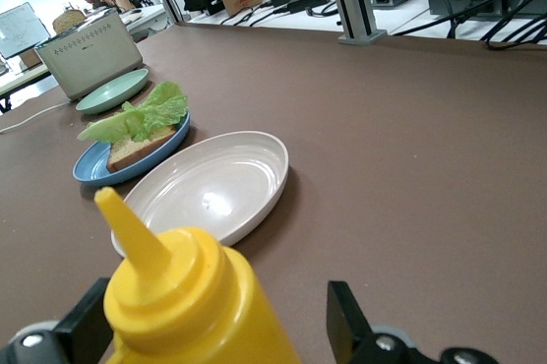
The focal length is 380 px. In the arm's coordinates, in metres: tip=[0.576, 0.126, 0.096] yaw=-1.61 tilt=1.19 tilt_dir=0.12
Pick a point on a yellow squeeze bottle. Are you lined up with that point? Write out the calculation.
Yellow squeeze bottle: pixel (191, 315)
Spot straight below the gripper: below the picture
Gap right in the picture ≈ 0.009 m
Gap up in the picture ≈ -0.043 m, after correcting for the viewing angle (in raw pixels, the point is above the landing spot)
Picture right, in the arm's axes = (cos(yaw), sin(yaw)) = (cos(-1.61), sin(-1.61)) = (-0.039, -0.999)
Picture up, in the arm's axes = (-sin(yaw), cos(yaw)) = (0.999, -0.039)
Move = gap right · picture right + gap up · picture up = 0.009 · (-0.039, -0.999) + (-0.043) · (0.999, -0.039) = (-0.043, -0.007) m
New position = tip + move = (0.576, 0.126) + (-0.043, -0.007) = (0.533, 0.119) m
Distance to move = √((-0.043)² + (-0.007)²) = 0.044 m
Lined up (within 0.02 m)? 0.044 ≥ 0.02, so no
